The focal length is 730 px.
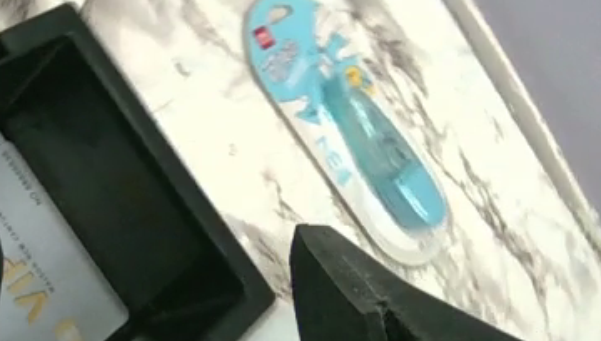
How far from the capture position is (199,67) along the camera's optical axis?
0.353 metres

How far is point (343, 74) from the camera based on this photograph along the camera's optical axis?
16.41 inches

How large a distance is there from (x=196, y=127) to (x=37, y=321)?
121mm

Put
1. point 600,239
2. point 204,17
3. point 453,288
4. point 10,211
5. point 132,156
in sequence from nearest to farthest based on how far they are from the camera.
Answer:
1. point 132,156
2. point 10,211
3. point 204,17
4. point 453,288
5. point 600,239

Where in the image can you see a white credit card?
(14, 264)

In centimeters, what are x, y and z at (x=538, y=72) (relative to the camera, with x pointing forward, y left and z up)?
(53.6, -16.2, 6.9)

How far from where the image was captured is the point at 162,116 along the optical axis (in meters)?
0.329

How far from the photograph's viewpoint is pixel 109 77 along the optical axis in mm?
224

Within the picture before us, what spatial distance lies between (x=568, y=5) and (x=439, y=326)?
455 millimetres

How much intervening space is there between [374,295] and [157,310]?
181 mm

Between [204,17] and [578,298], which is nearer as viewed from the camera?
[204,17]

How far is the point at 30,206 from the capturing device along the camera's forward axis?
269 millimetres

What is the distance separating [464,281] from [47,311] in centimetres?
25.0

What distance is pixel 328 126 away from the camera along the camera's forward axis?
39.6cm

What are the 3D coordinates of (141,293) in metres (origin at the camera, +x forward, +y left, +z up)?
(0.272, 0.061, -0.047)

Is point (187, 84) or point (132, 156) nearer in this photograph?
point (132, 156)

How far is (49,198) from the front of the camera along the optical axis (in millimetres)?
274

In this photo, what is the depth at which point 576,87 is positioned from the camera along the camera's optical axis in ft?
1.725
